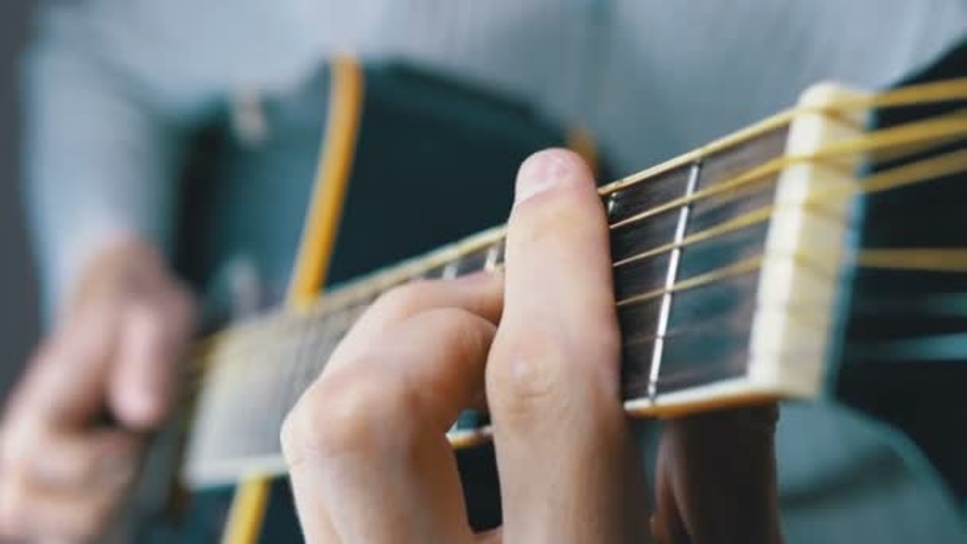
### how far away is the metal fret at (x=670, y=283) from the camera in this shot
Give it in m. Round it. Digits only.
0.26

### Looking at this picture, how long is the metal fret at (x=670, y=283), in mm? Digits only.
43

